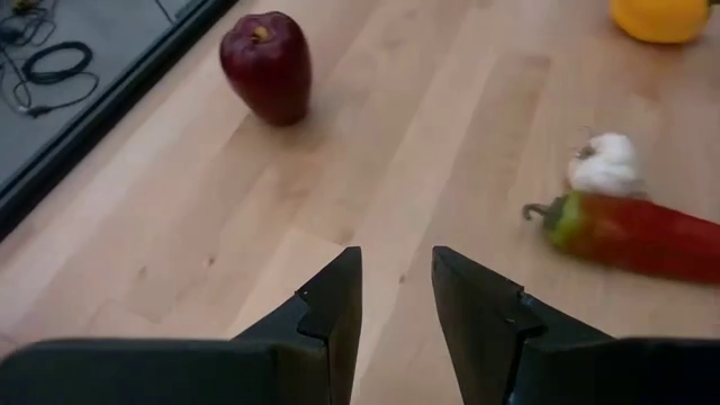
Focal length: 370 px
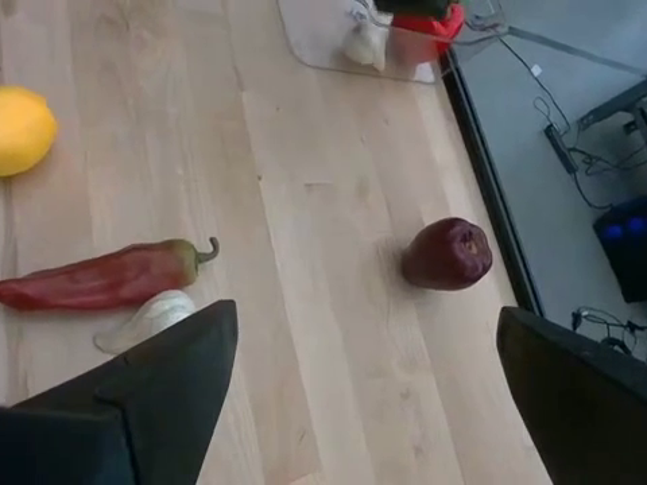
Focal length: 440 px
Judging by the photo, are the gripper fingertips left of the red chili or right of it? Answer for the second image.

right

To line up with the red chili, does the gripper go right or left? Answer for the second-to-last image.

right

